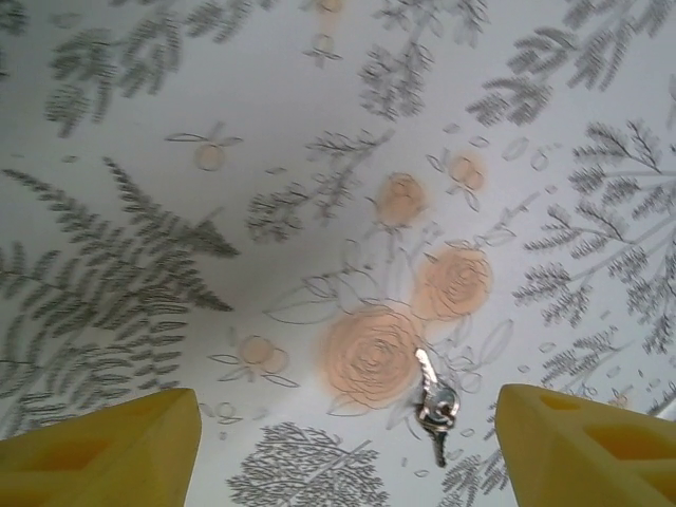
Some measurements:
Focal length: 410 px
By how much does the camera's distance to the spot at pixel (655, 163) exceed its distance to the white table at pixel (158, 265)? Write numbers in words. Answer: three centimetres
What depth would a depth sensor at the camera report for the small silver metal key at pixel (434, 407)? Write numbers in words. Answer: sixteen centimetres
Tell me the distance from the camera to the spot at pixel (491, 300). Write numbers in words. Answer: sixteen centimetres
How far from the camera would you say the spot at pixel (170, 105) is? Write numbers in words. Answer: thirteen centimetres
